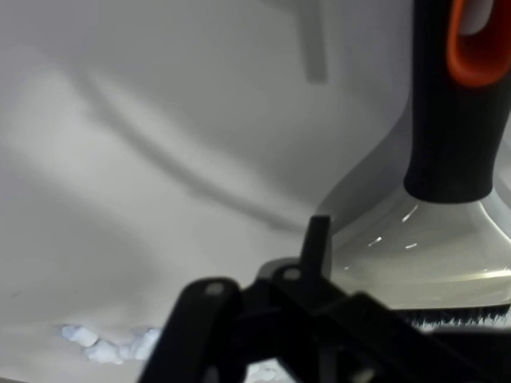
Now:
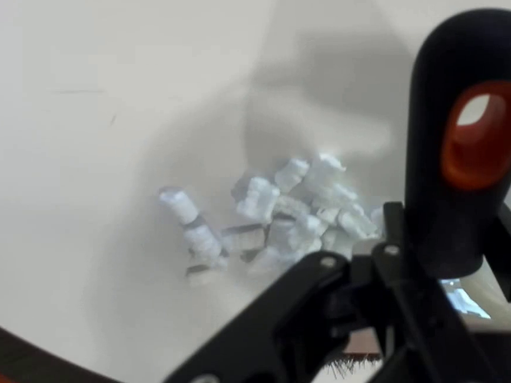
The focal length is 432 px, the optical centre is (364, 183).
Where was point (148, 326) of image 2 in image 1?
[52, 370]
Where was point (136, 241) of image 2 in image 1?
[39, 341]
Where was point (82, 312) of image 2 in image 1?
out of view
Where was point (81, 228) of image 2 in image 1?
out of view
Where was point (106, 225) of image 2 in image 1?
[11, 334]
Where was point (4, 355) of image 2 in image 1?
out of view
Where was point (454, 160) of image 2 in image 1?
moved
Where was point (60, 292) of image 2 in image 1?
out of view
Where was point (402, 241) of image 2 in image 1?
on the gripper
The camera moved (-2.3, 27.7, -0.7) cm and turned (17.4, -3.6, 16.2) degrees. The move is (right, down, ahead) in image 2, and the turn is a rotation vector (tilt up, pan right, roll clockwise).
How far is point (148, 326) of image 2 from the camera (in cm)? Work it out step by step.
Same point in image 1: (52, 370)
Lens distortion: small
With the camera's turn undone = (52, 370) rotated by (-17.4, 3.6, -16.2) degrees = (119, 642)
Shift in y = 642 - 326 = 316 px
Pixels from centre = 642 - 183 = 459 px
Depth = (focal length * move down - pixels from centre * move ahead) / shift = (432 * 27.7 - 459 * (-0.7)) / 316 = (11966.4 - (-321.3)) / 316 = 12287.7 / 316 = 38.9 cm
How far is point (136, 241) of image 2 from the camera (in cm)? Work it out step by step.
Same point in image 1: (39, 341)
Lens distortion: small
With the camera's turn undone = (39, 341) rotated by (-17.4, 3.6, -16.2) degrees = (101, 604)
Shift in y = 604 - 241 = 363 px
Pixels from centre = 604 - 183 = 421 px
Depth = (focal length * move down - pixels from centre * move ahead) / shift = (432 * 27.7 - 421 * (-0.7)) / 363 = (11966.4 - (-294.7)) / 363 = 12261.1 / 363 = 33.8 cm
